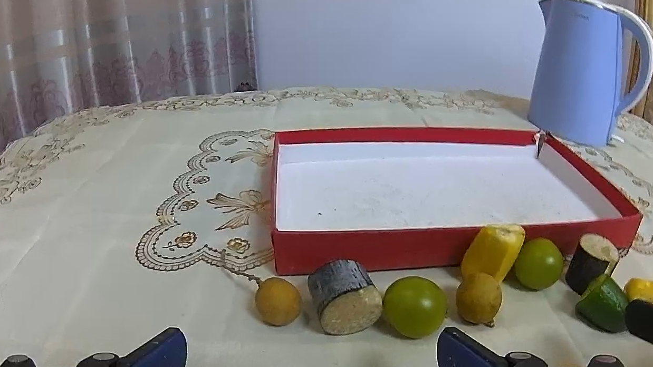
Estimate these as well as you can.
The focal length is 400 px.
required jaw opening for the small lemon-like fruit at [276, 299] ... 2.5 cm
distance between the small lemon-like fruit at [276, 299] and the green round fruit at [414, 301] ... 7.3 cm
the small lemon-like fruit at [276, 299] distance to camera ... 21.1 cm
